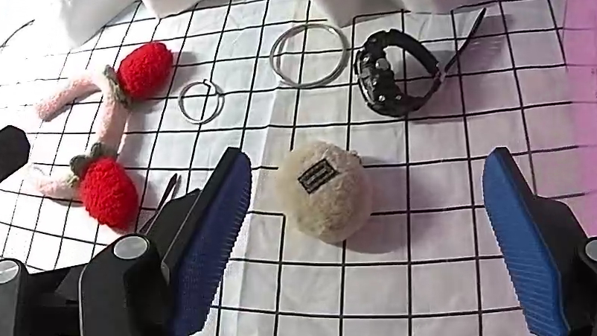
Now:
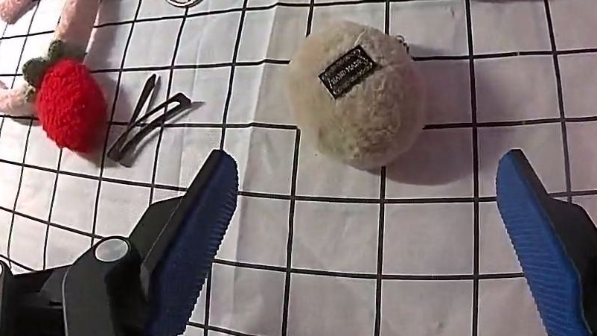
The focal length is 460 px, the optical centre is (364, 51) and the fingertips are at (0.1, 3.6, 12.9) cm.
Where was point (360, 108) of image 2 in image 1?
[325, 200]
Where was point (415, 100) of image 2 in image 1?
[364, 195]
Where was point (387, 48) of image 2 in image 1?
[344, 160]
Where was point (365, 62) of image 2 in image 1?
[328, 169]
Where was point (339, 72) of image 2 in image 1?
[311, 176]
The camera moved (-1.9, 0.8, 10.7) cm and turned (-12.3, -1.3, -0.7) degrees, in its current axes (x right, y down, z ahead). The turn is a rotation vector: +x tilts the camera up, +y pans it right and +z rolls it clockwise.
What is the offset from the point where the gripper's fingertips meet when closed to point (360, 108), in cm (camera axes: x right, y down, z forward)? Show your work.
In image 1: (325, 200)
Lens distortion: too large to triangulate
Depth ≈ 20.7 cm
Right of the camera = (x - centre x) × depth / focal length = (360 - 364) × 20.7 / 460 = -0.2 cm
Down from the camera = (y - centre y) × depth / focal length = (108 - 51) × 20.7 / 460 = 2.6 cm
From the fingertips = (right, down, depth) - fingertips = (-0.2, 2.6, 20.7) - (0.1, 3.6, 12.9) = (-0.3, -1.0, 7.8) cm
Between the fingers? no
